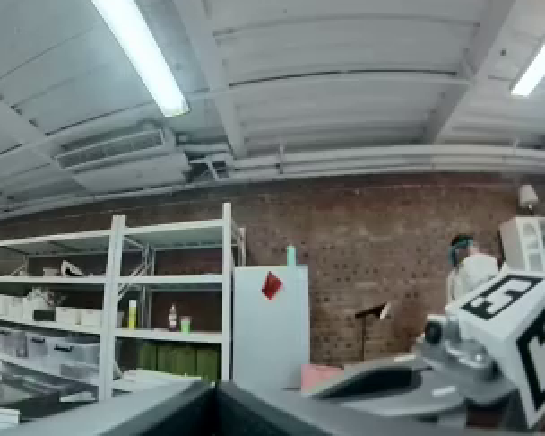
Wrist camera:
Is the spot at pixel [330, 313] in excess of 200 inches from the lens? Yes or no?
no
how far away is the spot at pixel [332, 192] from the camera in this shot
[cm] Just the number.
281.0
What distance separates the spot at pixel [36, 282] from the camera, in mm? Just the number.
1992
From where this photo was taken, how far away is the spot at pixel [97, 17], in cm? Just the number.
132.1
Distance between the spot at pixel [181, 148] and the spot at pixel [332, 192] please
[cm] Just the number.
155.9
